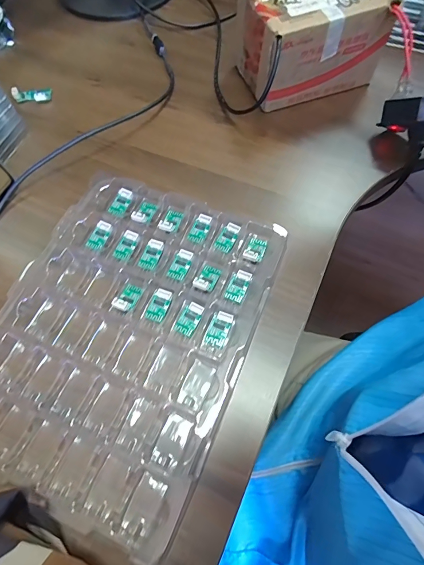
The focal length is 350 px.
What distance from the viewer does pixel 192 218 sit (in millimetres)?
354

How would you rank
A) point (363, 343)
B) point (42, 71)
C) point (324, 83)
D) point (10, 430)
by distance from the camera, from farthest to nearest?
point (42, 71), point (324, 83), point (363, 343), point (10, 430)

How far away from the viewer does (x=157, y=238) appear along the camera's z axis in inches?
13.45

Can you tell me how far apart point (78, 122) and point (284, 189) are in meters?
0.268

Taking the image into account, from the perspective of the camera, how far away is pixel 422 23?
452 millimetres

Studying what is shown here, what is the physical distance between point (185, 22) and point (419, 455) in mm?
588

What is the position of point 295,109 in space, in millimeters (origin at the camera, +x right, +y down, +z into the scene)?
(101, -210, 430)

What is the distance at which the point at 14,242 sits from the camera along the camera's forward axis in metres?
0.359

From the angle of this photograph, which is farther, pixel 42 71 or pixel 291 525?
pixel 42 71

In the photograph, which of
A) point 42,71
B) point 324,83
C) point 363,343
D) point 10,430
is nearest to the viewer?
point 10,430

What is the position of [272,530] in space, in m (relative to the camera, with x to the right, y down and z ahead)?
(0.063, 0.259, 0.375)

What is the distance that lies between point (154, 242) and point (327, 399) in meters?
0.238

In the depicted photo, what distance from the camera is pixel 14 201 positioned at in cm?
37.9

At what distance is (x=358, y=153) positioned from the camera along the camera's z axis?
1.327ft

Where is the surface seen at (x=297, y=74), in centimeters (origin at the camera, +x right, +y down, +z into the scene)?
(9.5, -23.1, 39.4)

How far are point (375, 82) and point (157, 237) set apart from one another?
0.354m

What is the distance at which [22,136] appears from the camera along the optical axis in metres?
0.427

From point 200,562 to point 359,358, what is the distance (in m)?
0.221

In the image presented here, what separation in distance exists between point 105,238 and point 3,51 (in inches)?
14.81

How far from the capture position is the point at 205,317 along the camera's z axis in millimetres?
299

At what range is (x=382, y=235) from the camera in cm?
120.6

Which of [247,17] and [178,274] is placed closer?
[178,274]

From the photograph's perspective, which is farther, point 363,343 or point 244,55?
point 244,55
